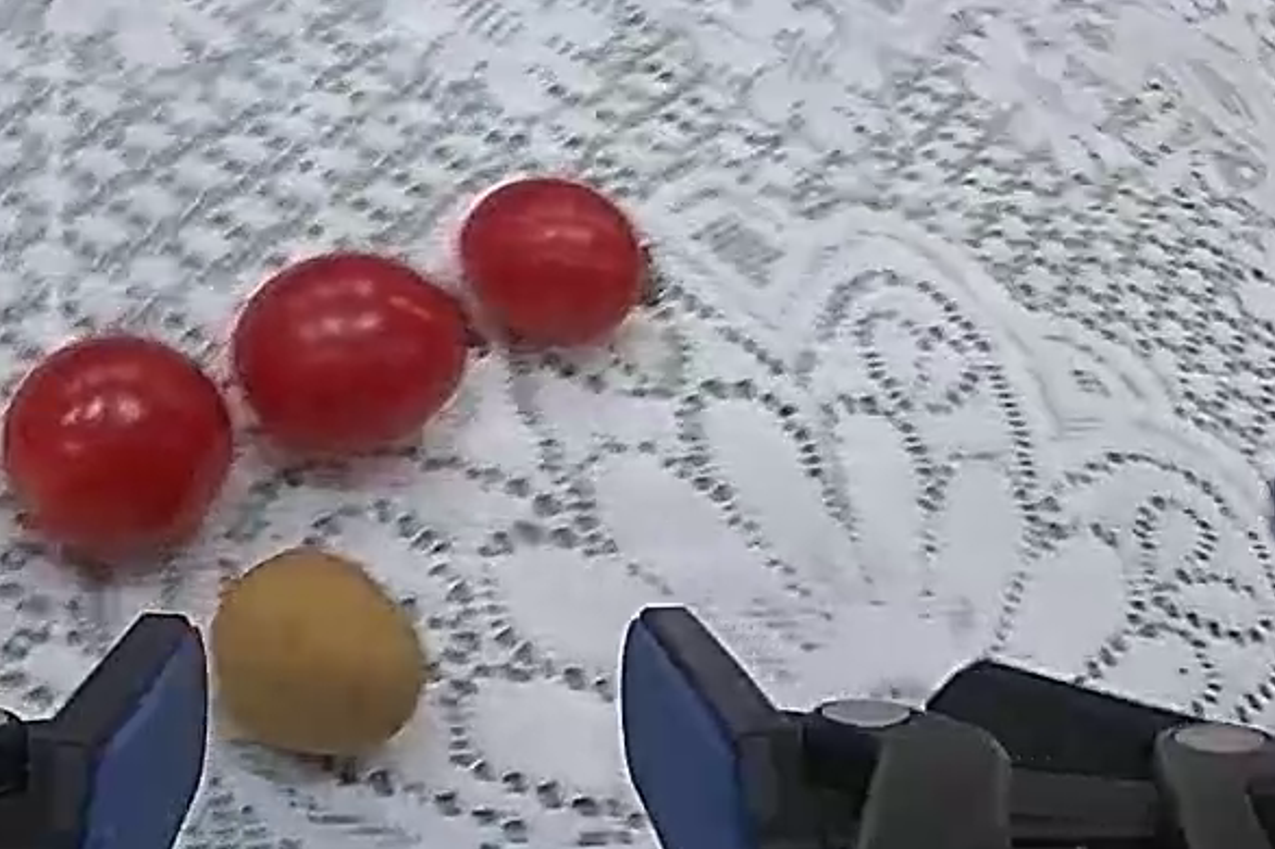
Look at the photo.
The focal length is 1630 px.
### I want to know how far the small brown fruit is from the camera.
0.202m

### Give your best guess for how wide the small brown fruit is.
0.029m

